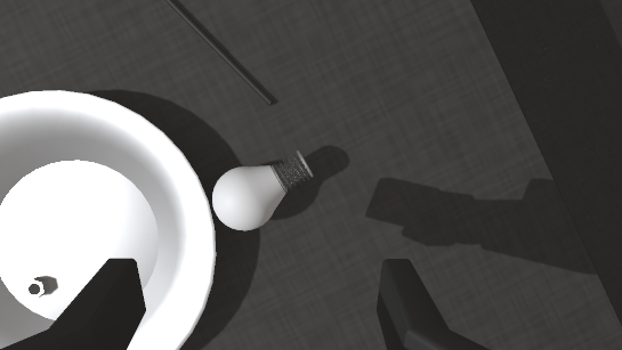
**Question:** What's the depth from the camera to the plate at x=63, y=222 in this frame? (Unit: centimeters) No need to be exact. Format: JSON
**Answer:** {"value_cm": 20}

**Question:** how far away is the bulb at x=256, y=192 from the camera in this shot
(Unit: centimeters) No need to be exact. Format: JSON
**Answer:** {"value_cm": 18}

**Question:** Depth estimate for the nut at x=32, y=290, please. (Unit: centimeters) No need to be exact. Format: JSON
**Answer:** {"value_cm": 20}

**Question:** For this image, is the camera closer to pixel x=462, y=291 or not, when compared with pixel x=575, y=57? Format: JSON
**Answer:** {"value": true}

